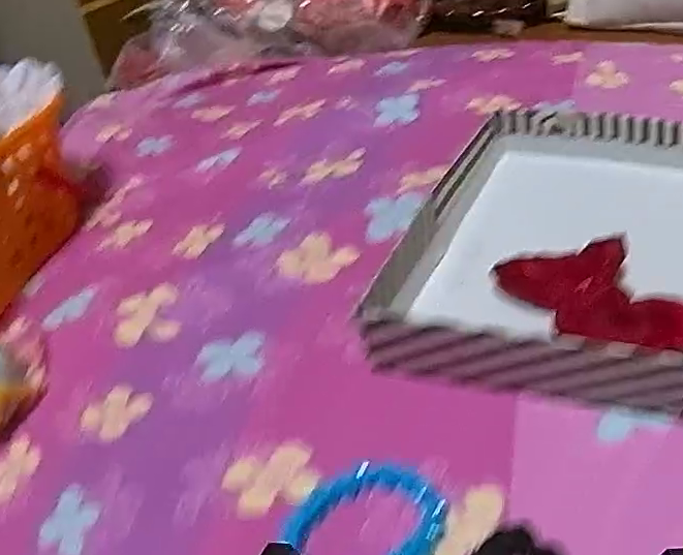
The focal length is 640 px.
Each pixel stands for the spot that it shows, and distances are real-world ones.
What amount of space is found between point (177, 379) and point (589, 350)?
21.7cm

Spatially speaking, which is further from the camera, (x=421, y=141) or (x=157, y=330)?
(x=421, y=141)

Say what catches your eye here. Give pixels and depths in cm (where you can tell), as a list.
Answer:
- shiny red fabric bow (603, 297): 27.4 cm
- bright blue beaded bracelet (366, 543)

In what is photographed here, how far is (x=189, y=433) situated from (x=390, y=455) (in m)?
0.106

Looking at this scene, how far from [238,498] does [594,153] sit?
32.2 cm

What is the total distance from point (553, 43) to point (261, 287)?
481 millimetres

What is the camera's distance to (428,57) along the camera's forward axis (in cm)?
70.6

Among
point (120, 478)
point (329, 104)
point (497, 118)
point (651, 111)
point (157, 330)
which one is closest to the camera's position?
point (120, 478)

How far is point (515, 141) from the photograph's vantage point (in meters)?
0.439

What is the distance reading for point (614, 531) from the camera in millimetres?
203

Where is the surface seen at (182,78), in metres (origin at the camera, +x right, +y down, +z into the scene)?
(-0.223, -0.275, 0.827)

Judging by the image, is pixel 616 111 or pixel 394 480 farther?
pixel 616 111

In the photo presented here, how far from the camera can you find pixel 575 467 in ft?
0.759

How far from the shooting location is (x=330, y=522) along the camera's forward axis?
24.2cm

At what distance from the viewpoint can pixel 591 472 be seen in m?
0.227

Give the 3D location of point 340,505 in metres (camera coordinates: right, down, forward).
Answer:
(-0.002, 0.091, 0.246)

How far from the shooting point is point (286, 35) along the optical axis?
91.2 centimetres

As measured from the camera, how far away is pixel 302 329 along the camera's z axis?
347 millimetres
